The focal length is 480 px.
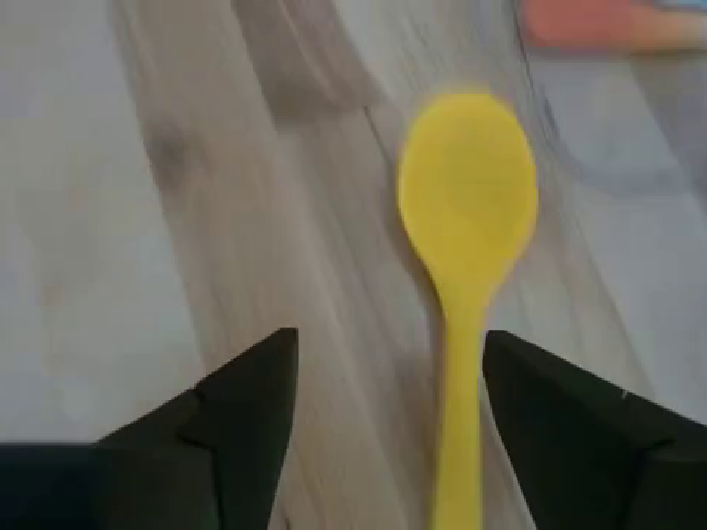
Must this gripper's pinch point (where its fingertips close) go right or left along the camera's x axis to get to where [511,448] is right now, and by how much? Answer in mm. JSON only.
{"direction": "right", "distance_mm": 21}

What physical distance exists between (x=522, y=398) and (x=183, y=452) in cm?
5.9

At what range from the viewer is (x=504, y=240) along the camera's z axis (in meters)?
0.141

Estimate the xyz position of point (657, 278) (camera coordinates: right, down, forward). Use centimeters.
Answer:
(9.9, 0.5, 15.7)

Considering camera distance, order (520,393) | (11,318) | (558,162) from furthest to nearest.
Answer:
(558,162)
(11,318)
(520,393)

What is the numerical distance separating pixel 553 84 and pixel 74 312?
0.174 metres

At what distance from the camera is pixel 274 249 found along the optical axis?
0.495 ft

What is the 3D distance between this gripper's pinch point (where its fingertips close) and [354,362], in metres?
0.040

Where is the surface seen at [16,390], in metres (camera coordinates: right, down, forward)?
(-0.099, 0.037, 0.139)

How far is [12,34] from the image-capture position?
6.24 inches

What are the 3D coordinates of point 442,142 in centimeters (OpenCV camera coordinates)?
(2.7, -3.7, 14.5)

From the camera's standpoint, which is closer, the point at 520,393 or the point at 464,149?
the point at 520,393

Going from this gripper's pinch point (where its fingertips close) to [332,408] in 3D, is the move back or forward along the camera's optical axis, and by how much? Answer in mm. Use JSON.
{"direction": "forward", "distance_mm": 34}

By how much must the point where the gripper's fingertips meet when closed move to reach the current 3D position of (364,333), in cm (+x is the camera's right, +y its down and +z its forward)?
(-0.6, 0.2, 3.9)

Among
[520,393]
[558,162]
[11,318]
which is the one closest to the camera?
[520,393]

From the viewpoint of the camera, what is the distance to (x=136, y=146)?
154 millimetres

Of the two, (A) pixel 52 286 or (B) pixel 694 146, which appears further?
(B) pixel 694 146

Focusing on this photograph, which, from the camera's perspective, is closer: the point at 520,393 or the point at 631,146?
the point at 520,393

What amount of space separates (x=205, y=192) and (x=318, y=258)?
42mm

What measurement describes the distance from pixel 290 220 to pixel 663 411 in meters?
0.112

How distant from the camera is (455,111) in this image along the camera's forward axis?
0.148 metres

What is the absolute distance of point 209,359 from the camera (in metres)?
0.144

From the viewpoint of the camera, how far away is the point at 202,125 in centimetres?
15.7

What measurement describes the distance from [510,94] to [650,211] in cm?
6.1

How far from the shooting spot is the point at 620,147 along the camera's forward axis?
0.165 metres

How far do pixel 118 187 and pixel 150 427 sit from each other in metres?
0.111

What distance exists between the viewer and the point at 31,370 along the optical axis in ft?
0.459
